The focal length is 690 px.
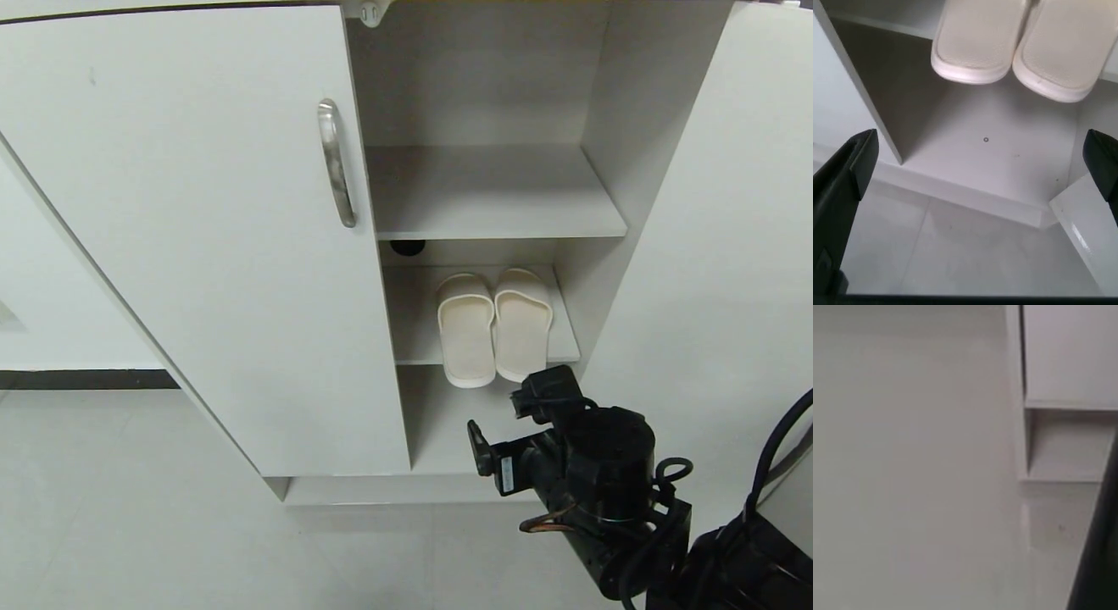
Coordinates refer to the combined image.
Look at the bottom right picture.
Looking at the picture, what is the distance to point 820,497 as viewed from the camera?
2.500 ft

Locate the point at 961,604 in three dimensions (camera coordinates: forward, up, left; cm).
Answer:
(68.5, -13.8, 0.1)

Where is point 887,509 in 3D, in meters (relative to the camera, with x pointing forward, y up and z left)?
(0.747, -0.052, 0.075)

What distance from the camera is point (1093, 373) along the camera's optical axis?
578 mm

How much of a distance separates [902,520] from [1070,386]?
0.24 m

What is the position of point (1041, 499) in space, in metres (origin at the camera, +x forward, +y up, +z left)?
(0.737, -0.044, -0.081)

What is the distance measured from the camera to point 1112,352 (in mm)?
553

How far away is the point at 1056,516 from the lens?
0.72 m

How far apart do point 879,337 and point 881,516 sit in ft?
0.77

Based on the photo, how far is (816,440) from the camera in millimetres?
796

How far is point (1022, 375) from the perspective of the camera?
58.8cm

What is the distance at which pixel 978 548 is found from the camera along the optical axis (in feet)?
2.35

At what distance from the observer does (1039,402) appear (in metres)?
0.62

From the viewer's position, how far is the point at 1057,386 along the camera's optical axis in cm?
59.6

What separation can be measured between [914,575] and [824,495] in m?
0.13
